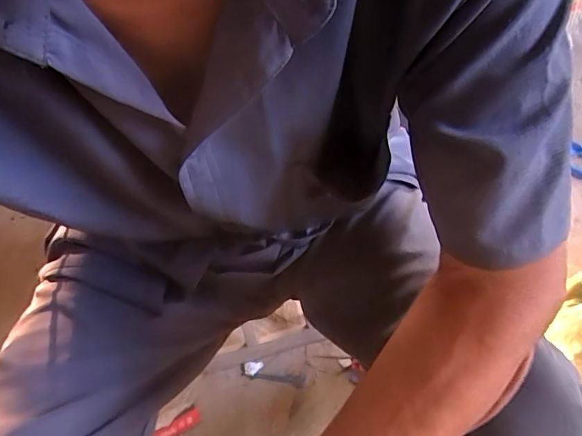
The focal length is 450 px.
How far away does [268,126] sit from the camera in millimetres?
270

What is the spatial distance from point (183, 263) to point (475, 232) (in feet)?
0.886

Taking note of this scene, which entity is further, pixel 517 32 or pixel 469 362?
pixel 469 362

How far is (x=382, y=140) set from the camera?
0.301 metres

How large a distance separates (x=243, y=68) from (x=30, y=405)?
0.298 m

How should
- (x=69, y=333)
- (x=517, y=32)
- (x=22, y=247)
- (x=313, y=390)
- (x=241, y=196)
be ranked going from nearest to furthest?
(x=517, y=32), (x=241, y=196), (x=69, y=333), (x=313, y=390), (x=22, y=247)

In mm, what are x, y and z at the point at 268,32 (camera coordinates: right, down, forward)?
(-10, -82, 201)

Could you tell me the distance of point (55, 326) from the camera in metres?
0.388

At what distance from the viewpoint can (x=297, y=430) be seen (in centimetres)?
71.4

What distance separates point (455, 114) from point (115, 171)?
7.82 inches

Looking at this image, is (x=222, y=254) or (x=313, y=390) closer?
(x=222, y=254)

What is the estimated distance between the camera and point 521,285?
0.258m

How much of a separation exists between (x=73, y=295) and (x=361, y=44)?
332 mm

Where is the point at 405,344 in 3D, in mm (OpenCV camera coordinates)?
(70, 77, 275)

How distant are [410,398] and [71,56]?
9.67 inches

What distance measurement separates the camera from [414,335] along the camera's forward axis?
0.276 m

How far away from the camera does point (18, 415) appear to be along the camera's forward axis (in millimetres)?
329

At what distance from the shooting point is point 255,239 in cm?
44.6

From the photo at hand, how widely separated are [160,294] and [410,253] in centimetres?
23.4

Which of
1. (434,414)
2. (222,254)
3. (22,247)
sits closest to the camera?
(434,414)

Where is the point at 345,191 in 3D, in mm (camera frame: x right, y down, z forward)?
(37, -18, 305)

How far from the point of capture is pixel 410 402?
0.845 feet

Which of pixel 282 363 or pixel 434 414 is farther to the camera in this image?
pixel 282 363
